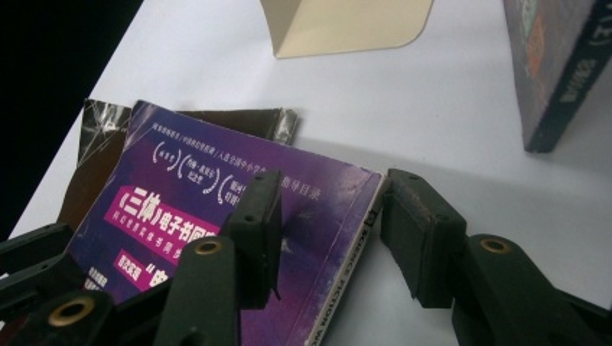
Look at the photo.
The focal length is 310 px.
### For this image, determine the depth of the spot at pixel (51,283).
17.1 cm

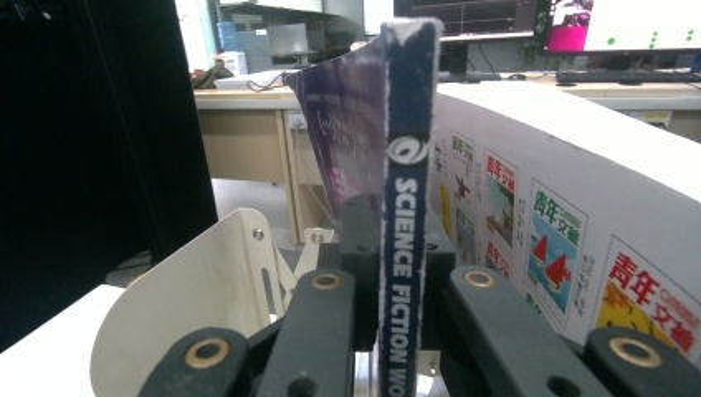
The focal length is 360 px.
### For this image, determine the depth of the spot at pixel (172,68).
119.5 cm

